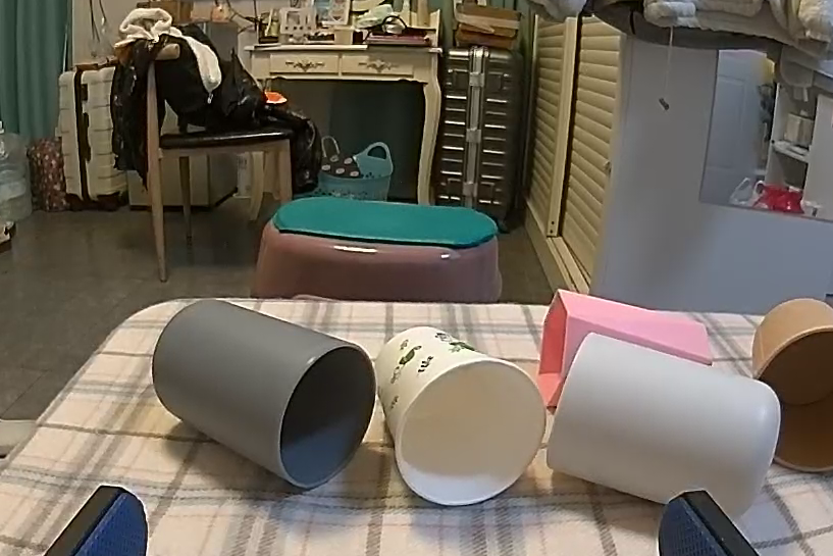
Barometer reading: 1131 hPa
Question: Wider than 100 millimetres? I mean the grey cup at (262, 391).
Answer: No.

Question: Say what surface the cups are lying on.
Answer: They are lying on a surface covered with a plaid cloth.

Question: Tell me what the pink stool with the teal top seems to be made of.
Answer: Its glossy pink body looks like plastic.

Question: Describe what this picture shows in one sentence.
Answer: Several cups lie on their sides on a plaid cloth in front of a gripper, with a cluttered room containing a chair, a desk and suitcases behind them.

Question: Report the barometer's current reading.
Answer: 1131 hPa

